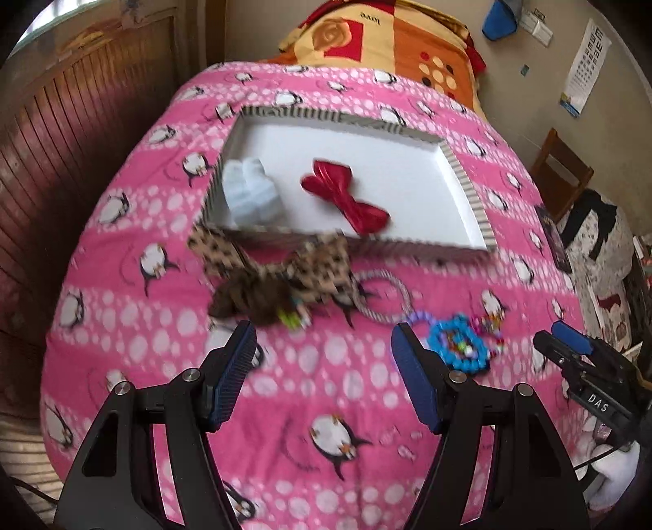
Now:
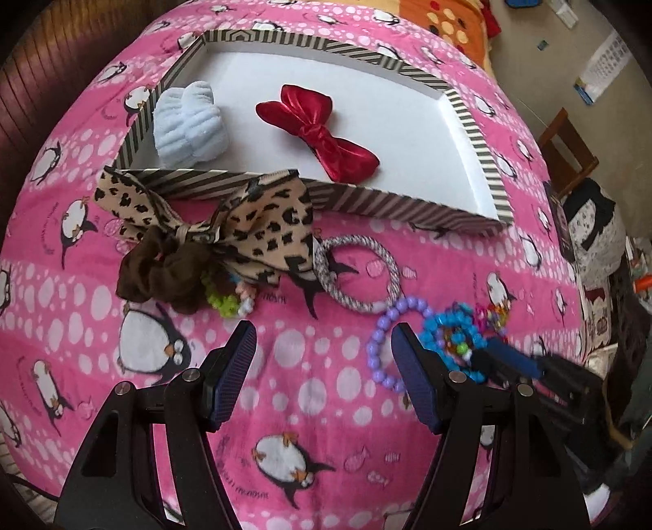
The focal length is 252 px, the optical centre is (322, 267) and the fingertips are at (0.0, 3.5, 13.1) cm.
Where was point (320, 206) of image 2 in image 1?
[351, 251]
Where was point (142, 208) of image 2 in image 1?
[228, 253]
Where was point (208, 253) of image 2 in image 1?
[283, 284]
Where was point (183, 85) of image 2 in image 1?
[236, 157]
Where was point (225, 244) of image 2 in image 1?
[294, 279]
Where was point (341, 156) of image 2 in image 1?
[362, 215]
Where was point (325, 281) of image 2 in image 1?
[357, 302]
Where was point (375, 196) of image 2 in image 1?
[388, 243]
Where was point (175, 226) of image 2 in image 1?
[255, 267]
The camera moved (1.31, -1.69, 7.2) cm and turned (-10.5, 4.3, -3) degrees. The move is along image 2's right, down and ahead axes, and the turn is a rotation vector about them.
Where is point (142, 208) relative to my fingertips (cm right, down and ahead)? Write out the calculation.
Same point in image 1: (228, 253)
Lens distortion: too large to triangulate
Depth by eye ≈ 11.5 cm
Right of the camera ≈ -10.4 cm
Down from the camera ≈ -3.4 cm
Offset = (right, down, depth) − fingertips = (-10.4, -3.4, 11.5) − (0.0, 3.5, 13.1) = (-10.4, -6.9, -1.6) cm
Would closing now pinch that exact spot? no
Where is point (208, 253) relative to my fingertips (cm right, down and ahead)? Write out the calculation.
Same point in image 1: (283, 284)
Lens distortion: too large to triangulate
Depth by eye ≈ 11.6 cm
Right of the camera ≈ -5.7 cm
Down from the camera ≈ -0.7 cm
Offset = (right, down, depth) − fingertips = (-5.7, -0.7, 11.6) − (0.0, 3.5, 13.1) = (-5.7, -4.2, -1.5) cm
Would closing now pinch that exact spot? no
